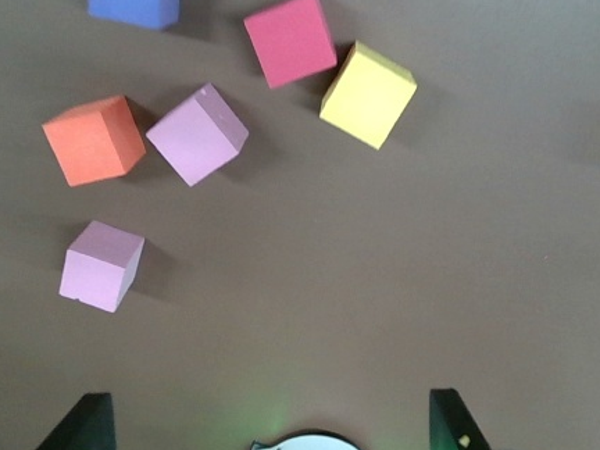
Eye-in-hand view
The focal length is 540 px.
Does a push to the right in the image carry the pink block at 292,39 toward or away from the orange block at 93,138?
a) toward
b) away from
Answer: b
Would moving the gripper leftward in the image take it from the purple block at 103,254 toward the pink block at 292,39?
a) yes
b) no
Answer: b
Reading the picture as a north-up map, is the orange block at 93,138 further north than the purple block at 103,254?
a) yes
b) no
Answer: a
Would a gripper starting at the right edge of the image have more or less risk of hitting the purple block at 103,254 than one at the left edge?
a) more
b) less
Answer: b
